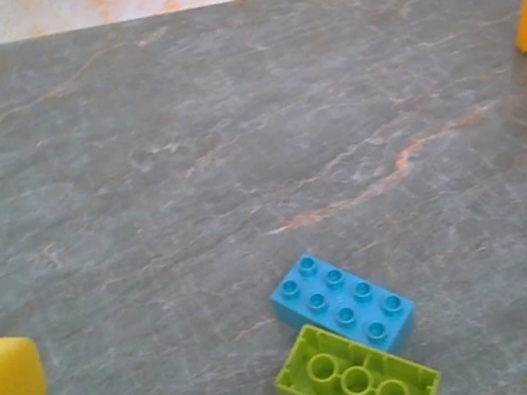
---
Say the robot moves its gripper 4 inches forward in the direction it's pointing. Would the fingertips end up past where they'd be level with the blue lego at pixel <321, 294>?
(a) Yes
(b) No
(b) No
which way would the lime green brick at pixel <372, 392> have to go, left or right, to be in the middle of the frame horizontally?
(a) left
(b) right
(a) left
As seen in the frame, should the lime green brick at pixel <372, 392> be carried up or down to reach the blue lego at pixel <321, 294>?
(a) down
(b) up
(b) up
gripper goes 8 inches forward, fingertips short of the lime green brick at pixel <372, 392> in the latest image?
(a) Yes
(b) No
(b) No
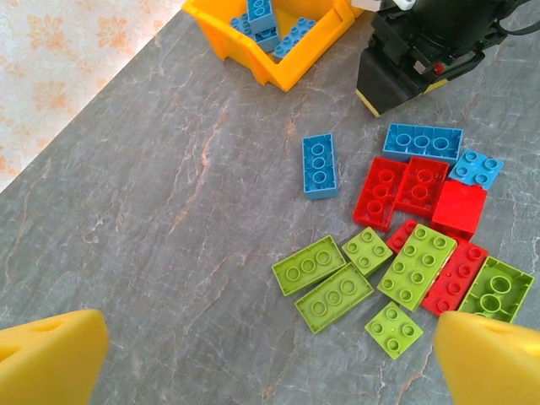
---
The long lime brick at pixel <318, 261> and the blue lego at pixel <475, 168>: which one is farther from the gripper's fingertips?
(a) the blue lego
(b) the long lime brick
(a) the blue lego
